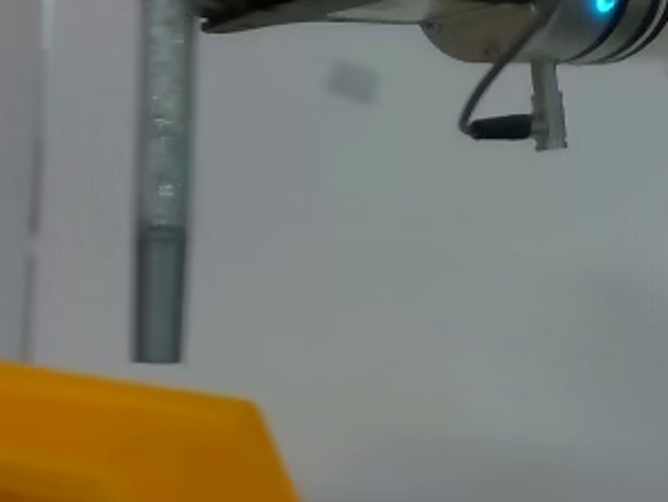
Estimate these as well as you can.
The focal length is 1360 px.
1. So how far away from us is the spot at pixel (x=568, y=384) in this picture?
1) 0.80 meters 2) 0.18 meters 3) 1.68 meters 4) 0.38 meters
1
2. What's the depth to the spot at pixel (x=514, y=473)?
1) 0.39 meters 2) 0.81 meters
2
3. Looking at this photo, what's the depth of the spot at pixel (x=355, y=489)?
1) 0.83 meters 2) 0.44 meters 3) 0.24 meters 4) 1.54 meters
1
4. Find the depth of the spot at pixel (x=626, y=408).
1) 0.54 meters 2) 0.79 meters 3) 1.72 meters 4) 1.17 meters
2
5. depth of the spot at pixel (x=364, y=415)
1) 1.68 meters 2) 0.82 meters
2
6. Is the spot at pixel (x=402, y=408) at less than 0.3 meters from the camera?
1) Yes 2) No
2
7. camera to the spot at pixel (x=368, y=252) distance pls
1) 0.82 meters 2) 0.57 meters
1
